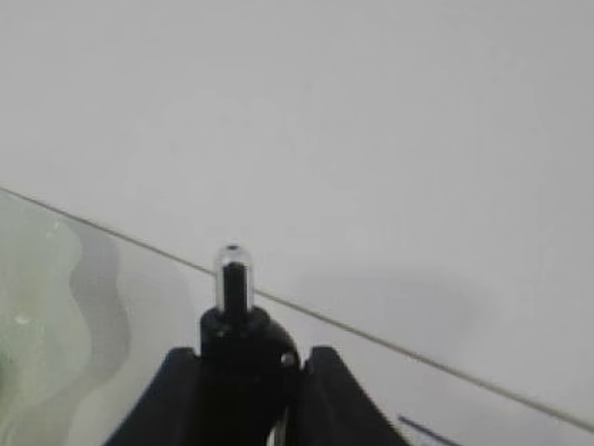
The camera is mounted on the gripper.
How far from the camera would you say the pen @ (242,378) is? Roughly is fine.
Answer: About 11cm.
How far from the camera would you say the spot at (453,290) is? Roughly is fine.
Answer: About 38cm.
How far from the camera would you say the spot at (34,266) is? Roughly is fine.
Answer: About 38cm.
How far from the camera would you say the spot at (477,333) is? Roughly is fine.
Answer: About 36cm.
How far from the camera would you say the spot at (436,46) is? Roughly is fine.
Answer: About 52cm.
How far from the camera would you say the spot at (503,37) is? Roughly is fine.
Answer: About 51cm.
